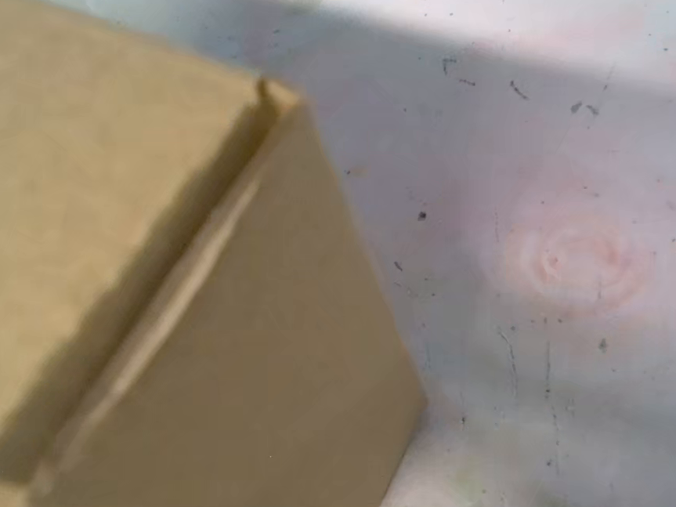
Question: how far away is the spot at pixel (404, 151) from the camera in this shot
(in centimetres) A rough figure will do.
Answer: Close to 21 cm.

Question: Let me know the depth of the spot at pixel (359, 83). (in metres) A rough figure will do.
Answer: Somewhere near 0.23 m.

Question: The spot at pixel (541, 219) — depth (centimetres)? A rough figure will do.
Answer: About 19 cm.

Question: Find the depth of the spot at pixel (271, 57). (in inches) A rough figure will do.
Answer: 10 in.

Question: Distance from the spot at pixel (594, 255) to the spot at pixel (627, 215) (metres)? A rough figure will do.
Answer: That's roughly 0.02 m.

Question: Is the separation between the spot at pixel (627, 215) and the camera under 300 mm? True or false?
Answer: true

